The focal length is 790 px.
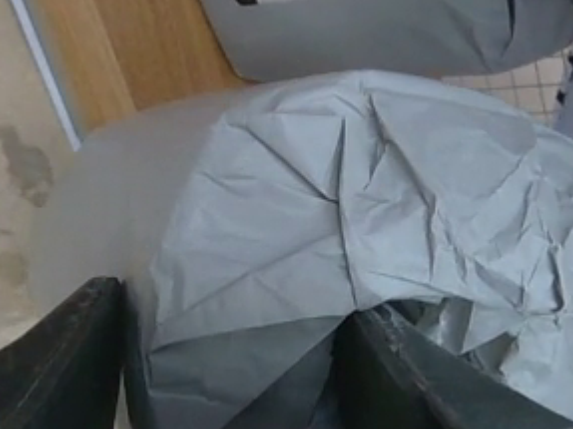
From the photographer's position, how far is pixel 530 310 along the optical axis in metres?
0.155

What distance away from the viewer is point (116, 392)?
0.131 metres

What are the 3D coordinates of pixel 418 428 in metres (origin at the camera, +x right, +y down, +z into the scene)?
(0.013, 0.022, 0.083)

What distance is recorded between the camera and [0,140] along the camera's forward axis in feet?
0.818

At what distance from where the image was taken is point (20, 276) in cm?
25.8

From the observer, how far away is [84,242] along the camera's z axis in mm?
158

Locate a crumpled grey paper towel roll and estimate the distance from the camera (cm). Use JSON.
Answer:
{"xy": [378, 284], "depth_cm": 13.3}

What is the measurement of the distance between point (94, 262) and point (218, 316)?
0.037m

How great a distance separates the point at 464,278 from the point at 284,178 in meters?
0.037

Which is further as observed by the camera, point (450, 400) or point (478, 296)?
point (478, 296)

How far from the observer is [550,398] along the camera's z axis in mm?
164

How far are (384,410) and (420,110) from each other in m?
0.064

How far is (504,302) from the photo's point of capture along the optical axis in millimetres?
149

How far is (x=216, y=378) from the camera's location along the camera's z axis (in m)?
0.130

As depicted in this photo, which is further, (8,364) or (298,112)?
(298,112)

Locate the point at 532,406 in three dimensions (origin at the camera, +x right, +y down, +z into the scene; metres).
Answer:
(0.027, 0.021, 0.088)

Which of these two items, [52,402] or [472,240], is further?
[472,240]

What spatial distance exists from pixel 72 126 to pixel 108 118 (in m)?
0.013
